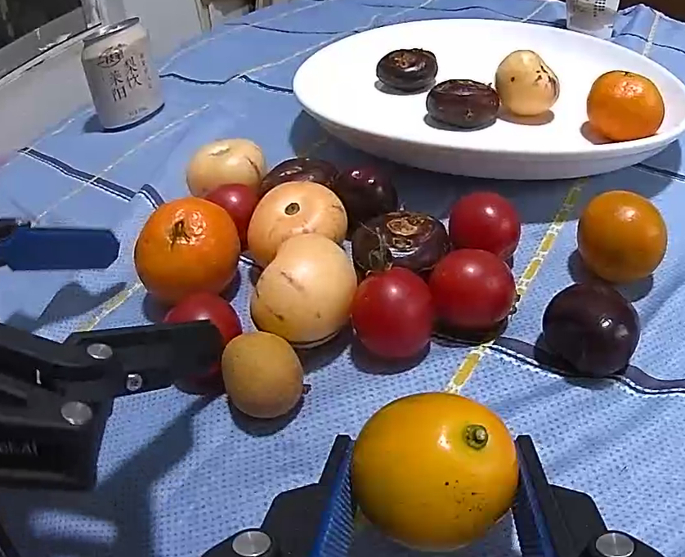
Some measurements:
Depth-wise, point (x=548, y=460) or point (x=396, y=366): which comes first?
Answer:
point (x=548, y=460)
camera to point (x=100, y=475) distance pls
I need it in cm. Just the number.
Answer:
15.3
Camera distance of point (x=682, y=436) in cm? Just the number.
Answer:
12.9
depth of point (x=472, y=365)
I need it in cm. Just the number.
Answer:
16.7
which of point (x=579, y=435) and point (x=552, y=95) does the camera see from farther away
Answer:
point (x=552, y=95)
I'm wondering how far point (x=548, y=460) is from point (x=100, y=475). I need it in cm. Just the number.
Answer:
15.0
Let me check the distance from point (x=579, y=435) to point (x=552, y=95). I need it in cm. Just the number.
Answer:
21.0
